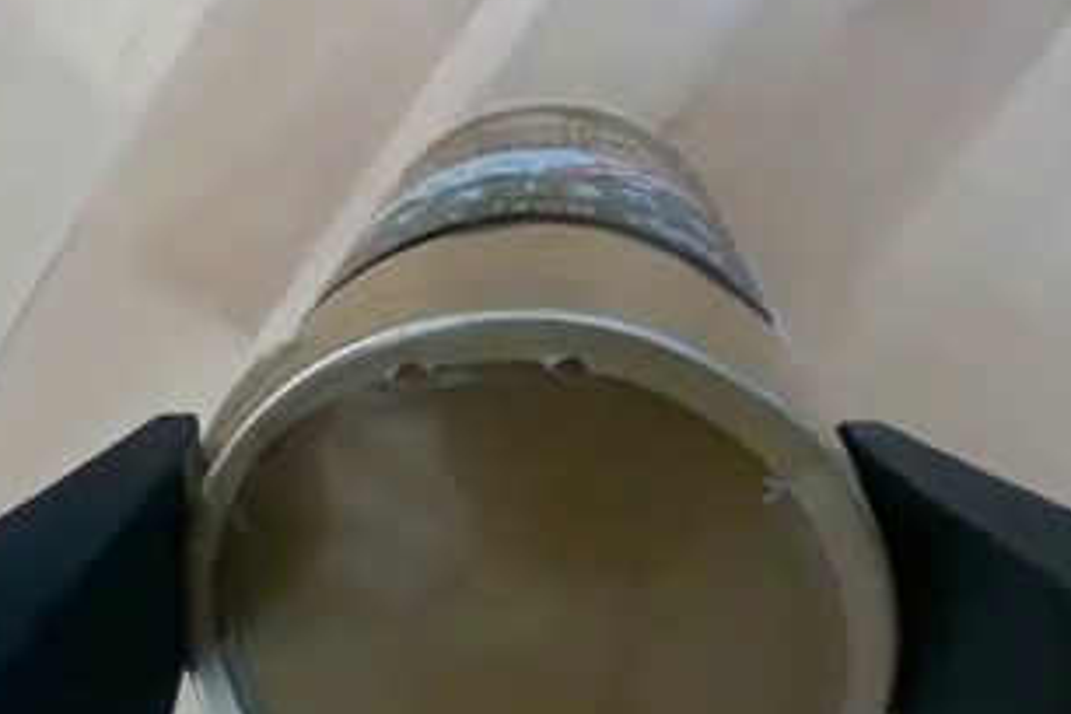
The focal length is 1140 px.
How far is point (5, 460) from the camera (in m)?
0.259
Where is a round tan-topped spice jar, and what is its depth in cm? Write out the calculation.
Position in the image: (530, 582)
Endpoints: (208, 709), (799, 403)
Apparent span = √((799 − 208)² + (709 − 403)²) = 666 px
Physical span ≈ 5.3 cm
Distance from the camera = focal length × physical span / apparent span = 1140 × 5.3 / 666 = 9.1 cm
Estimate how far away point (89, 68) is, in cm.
24.3
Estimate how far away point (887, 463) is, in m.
0.093
